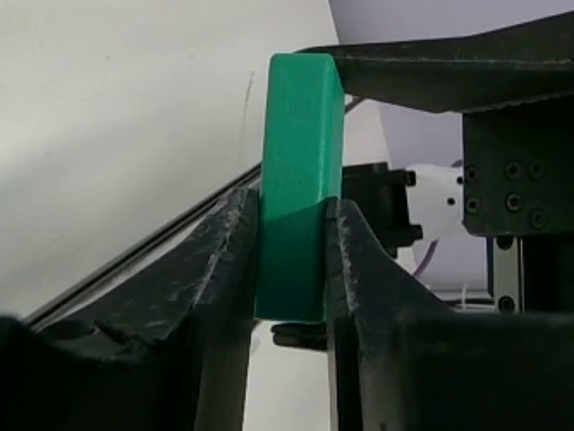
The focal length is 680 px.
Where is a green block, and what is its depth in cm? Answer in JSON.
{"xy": [298, 186], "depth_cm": 14.8}
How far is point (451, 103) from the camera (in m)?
0.19
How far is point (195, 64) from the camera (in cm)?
59.7
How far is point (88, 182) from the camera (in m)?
0.47
